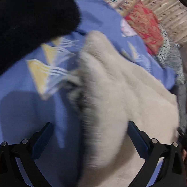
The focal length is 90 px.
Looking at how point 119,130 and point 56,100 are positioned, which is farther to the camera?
point 56,100

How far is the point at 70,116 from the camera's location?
12.6 centimetres

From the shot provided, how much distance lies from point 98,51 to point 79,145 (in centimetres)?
14.0

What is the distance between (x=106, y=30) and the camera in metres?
0.20

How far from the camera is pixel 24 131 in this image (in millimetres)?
87

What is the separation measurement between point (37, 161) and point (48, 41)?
20.5 centimetres

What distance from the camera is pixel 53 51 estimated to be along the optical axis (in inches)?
5.77

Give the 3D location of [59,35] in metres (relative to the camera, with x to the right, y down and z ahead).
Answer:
(-0.066, -0.117, 0.140)

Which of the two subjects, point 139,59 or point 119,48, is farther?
point 139,59

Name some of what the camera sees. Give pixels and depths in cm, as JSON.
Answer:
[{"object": "blue bedsheet", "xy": [17, 109], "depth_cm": 9.2}]

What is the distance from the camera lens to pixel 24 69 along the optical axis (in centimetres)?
11.3

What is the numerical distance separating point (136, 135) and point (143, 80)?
134 mm

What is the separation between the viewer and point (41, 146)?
0.07 m

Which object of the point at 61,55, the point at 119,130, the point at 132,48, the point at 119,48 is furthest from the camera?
the point at 132,48

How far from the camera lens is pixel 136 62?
24.5cm

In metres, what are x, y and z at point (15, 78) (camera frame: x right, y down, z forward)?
(-0.127, -0.027, 0.102)

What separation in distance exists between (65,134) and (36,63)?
0.414 feet

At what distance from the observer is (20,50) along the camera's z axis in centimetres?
9.2
